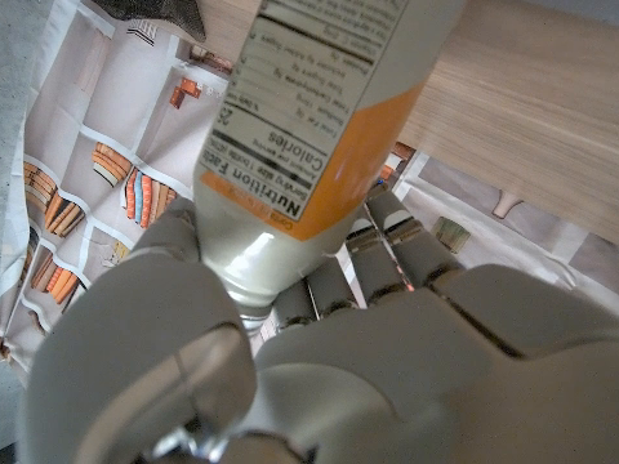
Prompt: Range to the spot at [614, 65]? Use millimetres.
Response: 148 mm

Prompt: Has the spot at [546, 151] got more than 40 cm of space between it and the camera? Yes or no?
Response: No

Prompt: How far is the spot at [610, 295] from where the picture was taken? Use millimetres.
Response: 339 mm

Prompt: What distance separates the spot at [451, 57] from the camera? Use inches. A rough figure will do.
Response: 8 in

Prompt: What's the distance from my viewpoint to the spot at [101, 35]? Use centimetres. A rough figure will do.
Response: 62 cm

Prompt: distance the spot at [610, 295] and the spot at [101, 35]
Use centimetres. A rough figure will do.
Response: 96 cm

